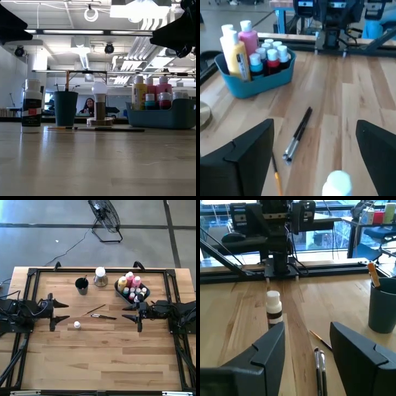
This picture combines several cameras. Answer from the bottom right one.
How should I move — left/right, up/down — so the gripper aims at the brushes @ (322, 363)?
42 millimetres right, 172 millimetres down
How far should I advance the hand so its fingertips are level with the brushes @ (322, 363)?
165 millimetres
